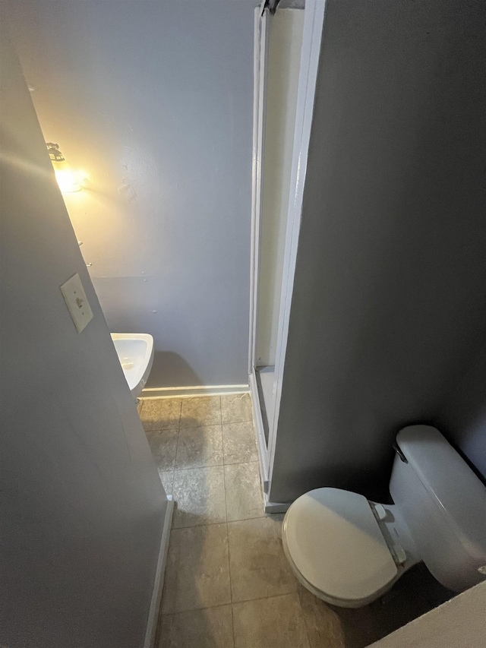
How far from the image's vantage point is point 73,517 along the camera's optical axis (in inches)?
21.3

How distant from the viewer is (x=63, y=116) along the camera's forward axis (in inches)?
40.0

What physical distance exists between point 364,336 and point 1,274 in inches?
30.8

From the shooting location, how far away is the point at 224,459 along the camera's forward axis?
149cm

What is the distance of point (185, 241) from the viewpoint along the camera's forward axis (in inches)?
51.5

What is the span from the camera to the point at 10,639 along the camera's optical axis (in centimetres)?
38

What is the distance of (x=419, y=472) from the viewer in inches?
32.5

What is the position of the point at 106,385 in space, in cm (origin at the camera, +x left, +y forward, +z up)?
(37, 71, -16)

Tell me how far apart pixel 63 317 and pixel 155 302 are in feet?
3.10

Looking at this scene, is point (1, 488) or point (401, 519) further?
point (401, 519)

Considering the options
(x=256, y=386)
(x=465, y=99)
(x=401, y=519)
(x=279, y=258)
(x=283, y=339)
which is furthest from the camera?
(x=256, y=386)

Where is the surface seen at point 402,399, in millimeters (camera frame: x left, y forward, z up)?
(-534, 888, -252)

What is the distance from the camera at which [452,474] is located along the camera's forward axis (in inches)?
31.4

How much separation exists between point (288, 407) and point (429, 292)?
52 cm

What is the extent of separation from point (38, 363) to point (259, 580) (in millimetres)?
1217

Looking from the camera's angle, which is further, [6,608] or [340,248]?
[340,248]

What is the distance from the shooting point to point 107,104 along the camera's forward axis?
1.01 metres

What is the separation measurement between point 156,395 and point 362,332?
1513 mm

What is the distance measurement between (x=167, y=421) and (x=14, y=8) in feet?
6.12

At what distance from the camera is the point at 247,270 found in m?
1.42

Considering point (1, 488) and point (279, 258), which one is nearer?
point (1, 488)

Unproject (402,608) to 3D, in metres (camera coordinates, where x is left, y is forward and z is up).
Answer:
(-0.60, 1.00, -1.07)

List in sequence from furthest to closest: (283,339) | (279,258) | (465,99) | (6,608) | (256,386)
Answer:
1. (256,386)
2. (279,258)
3. (283,339)
4. (465,99)
5. (6,608)
